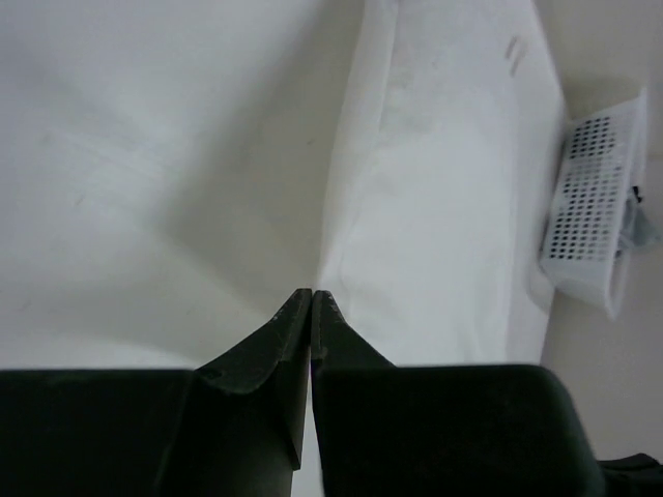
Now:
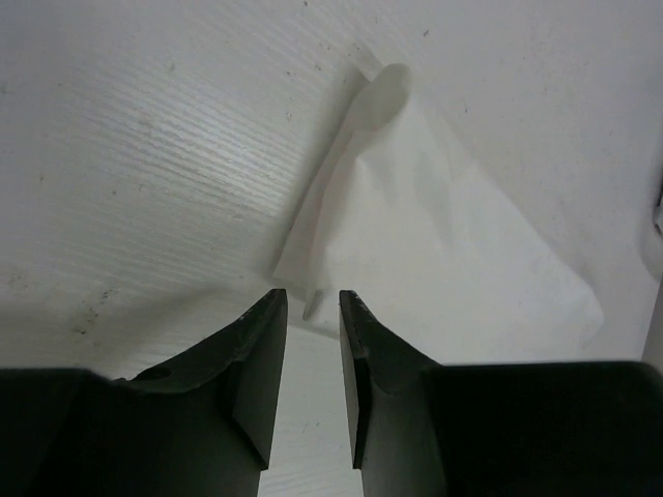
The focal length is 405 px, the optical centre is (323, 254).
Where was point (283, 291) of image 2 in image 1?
on the gripper
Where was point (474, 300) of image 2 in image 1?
hidden
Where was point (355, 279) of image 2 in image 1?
hidden
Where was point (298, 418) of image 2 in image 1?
hidden
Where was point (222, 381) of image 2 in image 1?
on the gripper
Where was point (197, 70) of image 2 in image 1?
[103, 197]
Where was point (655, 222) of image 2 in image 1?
[539, 263]
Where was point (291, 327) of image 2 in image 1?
hidden
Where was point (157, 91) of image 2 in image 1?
[67, 217]
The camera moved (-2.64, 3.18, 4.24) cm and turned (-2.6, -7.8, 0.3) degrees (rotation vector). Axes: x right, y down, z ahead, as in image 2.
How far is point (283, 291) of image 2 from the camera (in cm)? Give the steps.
Match in image 1: it moves with the camera, so can't triangulate
Depth ~ 14.8 cm
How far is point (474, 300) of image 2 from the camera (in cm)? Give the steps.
Match in image 1: hidden, so can't triangulate
Depth ~ 28.3 cm
